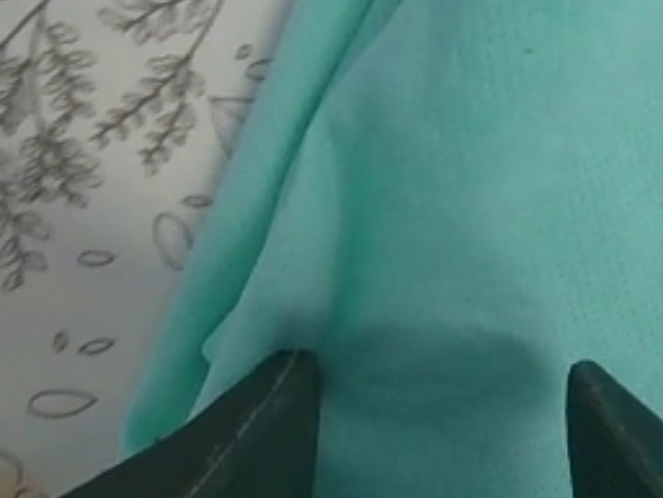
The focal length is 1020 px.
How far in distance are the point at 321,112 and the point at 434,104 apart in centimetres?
1.7

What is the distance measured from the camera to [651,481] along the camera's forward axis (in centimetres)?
9.3

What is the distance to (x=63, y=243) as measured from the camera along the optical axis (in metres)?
0.14

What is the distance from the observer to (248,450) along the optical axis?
10.7 cm

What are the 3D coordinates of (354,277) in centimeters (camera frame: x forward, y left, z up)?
(15.1, -0.4, -0.4)

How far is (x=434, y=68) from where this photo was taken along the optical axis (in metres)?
0.14

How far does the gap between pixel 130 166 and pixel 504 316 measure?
0.06 metres

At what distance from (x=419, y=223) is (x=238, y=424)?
0.153 feet

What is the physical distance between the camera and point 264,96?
0.15 m

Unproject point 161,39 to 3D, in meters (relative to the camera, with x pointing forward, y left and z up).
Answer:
(0.145, 0.023, 0.029)

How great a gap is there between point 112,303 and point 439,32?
60mm

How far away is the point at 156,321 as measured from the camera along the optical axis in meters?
0.15

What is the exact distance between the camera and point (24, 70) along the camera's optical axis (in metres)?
0.14

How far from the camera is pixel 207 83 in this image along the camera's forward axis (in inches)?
5.81

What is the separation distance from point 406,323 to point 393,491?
0.03 m

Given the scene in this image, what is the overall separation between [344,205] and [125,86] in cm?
3.5

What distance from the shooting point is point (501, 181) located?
14.5 cm

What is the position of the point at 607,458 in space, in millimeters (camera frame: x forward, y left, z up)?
(108, -30, -23)
